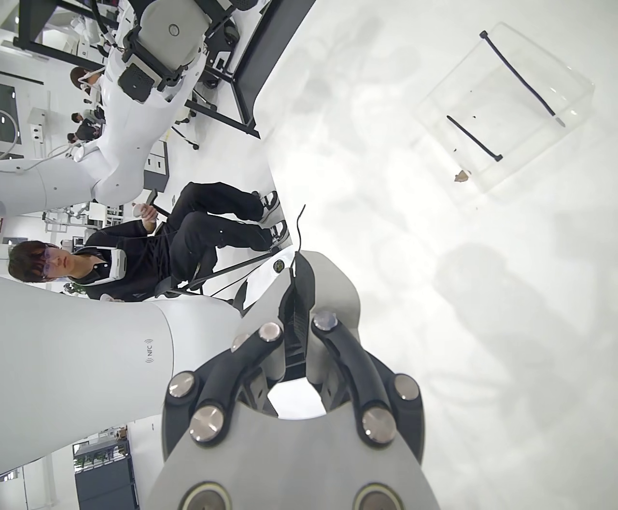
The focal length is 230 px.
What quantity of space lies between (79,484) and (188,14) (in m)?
4.391

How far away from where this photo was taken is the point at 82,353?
0.308m

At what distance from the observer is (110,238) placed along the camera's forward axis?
110.3 cm

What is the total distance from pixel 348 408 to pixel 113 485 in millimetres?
4387

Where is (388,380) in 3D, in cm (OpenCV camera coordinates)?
(2.6, 3.9, 7.0)

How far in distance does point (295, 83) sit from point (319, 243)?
0.295 m

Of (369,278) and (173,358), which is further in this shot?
(173,358)

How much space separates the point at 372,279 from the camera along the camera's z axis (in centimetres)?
28.9

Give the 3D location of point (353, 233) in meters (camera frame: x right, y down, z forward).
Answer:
(0.067, -0.024, 0.311)

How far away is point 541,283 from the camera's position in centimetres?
17.6

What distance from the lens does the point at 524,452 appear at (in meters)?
0.174

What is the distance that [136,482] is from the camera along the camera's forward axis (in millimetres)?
2750

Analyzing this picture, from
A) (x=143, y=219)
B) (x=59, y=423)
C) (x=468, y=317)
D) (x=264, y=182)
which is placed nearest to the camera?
(x=468, y=317)

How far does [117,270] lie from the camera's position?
3.416 feet

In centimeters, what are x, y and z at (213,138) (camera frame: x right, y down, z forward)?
(-76.3, -98.1, 195.0)

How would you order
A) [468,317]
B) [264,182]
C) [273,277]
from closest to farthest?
[468,317], [273,277], [264,182]

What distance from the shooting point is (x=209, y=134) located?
2.019 m

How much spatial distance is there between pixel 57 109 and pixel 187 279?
4064 mm

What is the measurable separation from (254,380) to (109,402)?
0.405m

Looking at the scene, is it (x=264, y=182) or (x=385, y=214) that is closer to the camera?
(x=385, y=214)

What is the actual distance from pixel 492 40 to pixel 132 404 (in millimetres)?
644

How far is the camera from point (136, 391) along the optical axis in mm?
348

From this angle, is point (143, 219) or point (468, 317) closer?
point (468, 317)
